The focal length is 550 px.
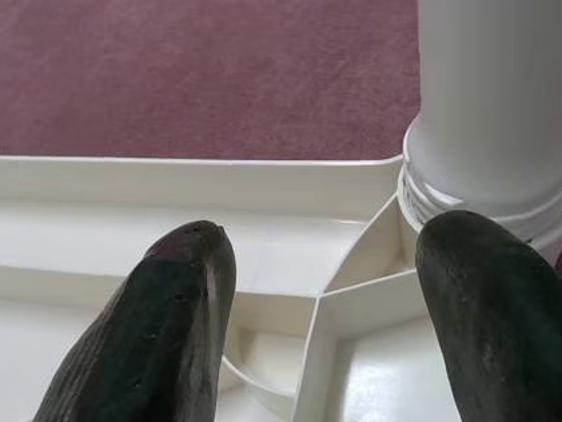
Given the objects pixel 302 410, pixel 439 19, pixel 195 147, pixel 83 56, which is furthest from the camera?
pixel 83 56

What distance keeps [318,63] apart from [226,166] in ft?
0.33

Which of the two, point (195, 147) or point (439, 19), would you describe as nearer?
point (439, 19)

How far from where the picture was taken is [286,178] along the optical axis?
21.9 cm

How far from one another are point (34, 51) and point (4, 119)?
0.07m

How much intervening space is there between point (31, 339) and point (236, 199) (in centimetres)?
10.5

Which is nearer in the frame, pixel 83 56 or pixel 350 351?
pixel 350 351

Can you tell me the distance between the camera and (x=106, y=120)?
0.32 m

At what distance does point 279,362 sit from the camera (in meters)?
0.19

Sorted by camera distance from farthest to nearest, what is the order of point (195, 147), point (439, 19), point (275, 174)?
point (195, 147)
point (275, 174)
point (439, 19)

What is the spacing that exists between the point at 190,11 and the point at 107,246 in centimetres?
19.5

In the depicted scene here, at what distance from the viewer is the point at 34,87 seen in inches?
14.52

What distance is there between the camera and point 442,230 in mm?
95

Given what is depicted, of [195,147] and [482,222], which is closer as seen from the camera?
[482,222]

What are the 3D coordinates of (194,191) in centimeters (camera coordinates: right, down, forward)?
(-3.8, -0.9, 24.1)

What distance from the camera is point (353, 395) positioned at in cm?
16.8

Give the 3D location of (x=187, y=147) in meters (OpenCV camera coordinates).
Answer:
(-0.049, -0.033, 0.283)

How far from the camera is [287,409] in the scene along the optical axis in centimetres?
17.0

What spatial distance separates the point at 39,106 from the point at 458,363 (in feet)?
1.11

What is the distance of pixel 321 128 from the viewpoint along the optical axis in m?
0.26

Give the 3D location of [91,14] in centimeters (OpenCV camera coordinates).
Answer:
(-14.5, -15.1, 41.0)

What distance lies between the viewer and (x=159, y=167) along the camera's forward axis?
237mm

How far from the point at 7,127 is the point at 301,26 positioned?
20.0 centimetres
